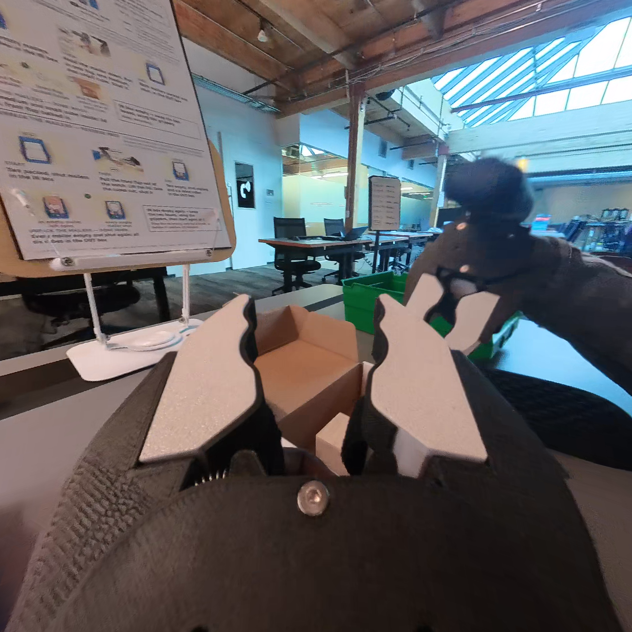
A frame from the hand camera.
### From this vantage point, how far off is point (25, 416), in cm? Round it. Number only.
30

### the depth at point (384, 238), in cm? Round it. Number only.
399

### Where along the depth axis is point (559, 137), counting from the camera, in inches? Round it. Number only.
190

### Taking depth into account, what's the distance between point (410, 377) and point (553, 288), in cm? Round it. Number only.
27

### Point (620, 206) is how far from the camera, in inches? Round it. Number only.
182

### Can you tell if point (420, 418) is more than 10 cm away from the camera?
no

